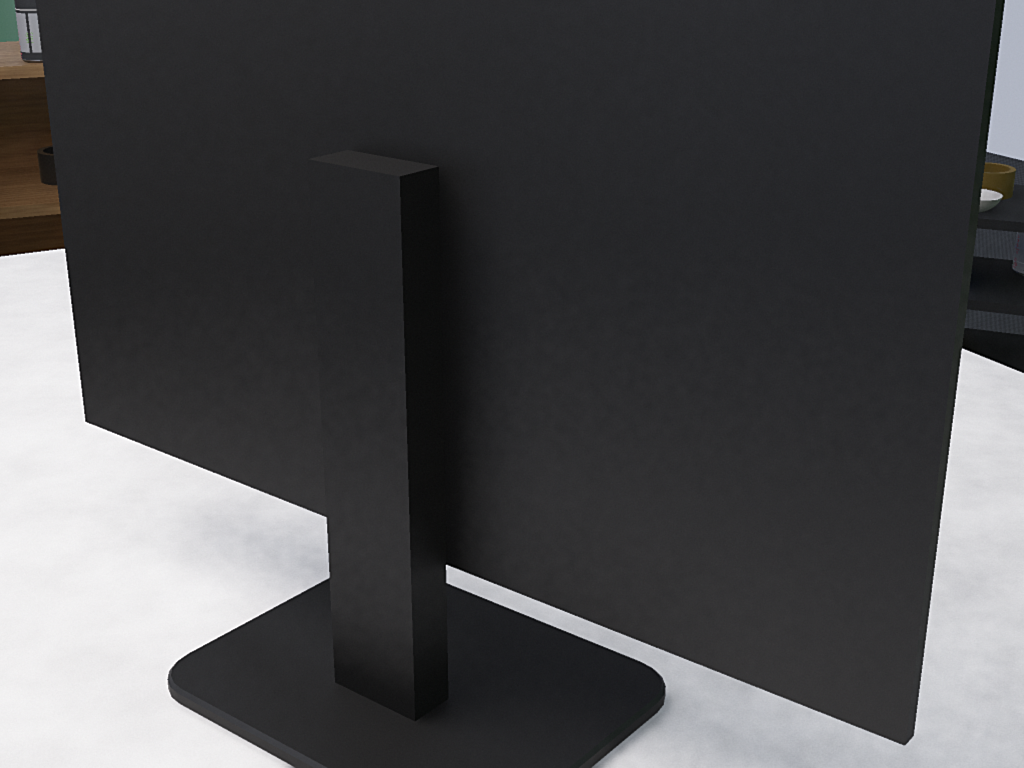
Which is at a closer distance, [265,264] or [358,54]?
[358,54]

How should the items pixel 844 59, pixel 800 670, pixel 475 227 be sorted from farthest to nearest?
pixel 475 227, pixel 800 670, pixel 844 59

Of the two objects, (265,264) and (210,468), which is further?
(210,468)

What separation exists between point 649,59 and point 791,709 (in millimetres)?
354

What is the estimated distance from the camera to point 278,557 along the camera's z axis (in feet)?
2.83

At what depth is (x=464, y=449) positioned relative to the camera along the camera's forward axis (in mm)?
647

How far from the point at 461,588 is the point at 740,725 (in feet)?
0.65

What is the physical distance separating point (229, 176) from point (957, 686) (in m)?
0.46

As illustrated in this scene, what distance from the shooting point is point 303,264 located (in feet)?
2.23

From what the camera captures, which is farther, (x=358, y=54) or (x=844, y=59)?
(x=358, y=54)

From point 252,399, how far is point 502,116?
0.24 m

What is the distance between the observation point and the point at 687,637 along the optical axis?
595mm

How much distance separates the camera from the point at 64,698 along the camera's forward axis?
72.0cm

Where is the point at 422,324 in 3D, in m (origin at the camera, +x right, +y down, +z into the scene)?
(-0.040, -0.026, 0.621)

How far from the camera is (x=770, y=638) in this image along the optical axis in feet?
1.86

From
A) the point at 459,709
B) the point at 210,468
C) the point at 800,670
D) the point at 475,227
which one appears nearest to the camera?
the point at 800,670

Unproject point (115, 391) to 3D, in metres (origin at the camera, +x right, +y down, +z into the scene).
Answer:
(-0.230, 0.004, 0.814)

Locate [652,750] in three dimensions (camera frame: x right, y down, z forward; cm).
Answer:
(6.8, 17.8, 67.9)

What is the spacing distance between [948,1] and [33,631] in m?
0.59

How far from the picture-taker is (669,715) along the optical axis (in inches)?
27.82

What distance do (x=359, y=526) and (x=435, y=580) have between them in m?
0.04

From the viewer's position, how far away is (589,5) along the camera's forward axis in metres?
0.54

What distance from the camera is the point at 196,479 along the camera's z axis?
967mm
